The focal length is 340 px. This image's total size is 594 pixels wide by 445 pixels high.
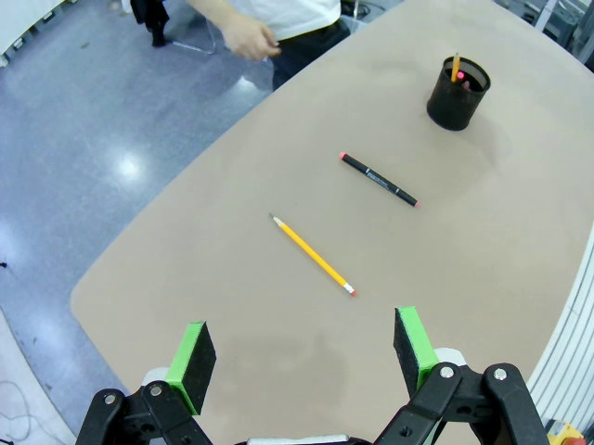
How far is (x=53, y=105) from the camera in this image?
72.90 inches

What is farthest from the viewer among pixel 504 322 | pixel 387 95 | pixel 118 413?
pixel 387 95

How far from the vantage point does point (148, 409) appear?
0.09 metres

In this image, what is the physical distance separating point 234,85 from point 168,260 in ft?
5.22

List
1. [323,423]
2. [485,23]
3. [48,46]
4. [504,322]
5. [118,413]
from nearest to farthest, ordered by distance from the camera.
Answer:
[118,413] < [323,423] < [504,322] < [485,23] < [48,46]

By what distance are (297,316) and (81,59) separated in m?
2.73

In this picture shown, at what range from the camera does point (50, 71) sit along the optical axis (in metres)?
2.00

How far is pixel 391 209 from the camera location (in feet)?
1.54

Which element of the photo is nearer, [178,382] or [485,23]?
[178,382]

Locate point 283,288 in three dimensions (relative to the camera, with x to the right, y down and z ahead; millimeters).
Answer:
(-19, 78, 435)

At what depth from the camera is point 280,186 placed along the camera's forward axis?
487 mm

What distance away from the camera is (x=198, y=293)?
0.44 meters

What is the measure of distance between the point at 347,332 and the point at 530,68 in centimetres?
71.1

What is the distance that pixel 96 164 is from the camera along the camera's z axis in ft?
5.40

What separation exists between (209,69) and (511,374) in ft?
6.96

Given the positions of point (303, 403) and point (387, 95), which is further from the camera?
point (387, 95)

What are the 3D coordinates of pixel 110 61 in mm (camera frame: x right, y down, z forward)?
(-1351, -1207, 1954)

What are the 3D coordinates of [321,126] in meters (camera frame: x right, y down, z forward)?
(0.037, -0.164, 0.523)

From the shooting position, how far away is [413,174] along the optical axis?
487 mm

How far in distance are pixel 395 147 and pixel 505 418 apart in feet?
1.57

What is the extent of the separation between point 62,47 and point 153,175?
1924 millimetres

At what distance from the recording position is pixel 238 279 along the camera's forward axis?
44.1 cm

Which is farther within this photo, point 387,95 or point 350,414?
point 387,95
